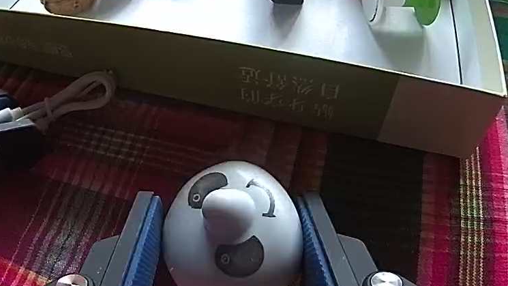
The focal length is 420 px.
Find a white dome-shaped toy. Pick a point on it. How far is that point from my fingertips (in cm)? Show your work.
Where the fingertips would meet: at (226, 214), depth ≈ 12.9 cm
White dome-shaped toy: at (231, 237), depth ≈ 10.3 cm
Ahead = object depth - fingertip depth = 10.3 - 12.9 = -2.6 cm
Right of the fingertips ≈ 0.1 cm
Down from the fingertips ≈ -0.1 cm
Distance = √(ahead² + right² + down²) = √((-2.6)² + 0.1² + (-0.1)²) = 2.6 cm
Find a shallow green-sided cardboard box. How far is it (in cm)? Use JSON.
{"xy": [443, 110], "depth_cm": 12.2}
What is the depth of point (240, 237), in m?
0.103
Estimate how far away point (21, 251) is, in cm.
12.9
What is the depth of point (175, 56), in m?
0.145
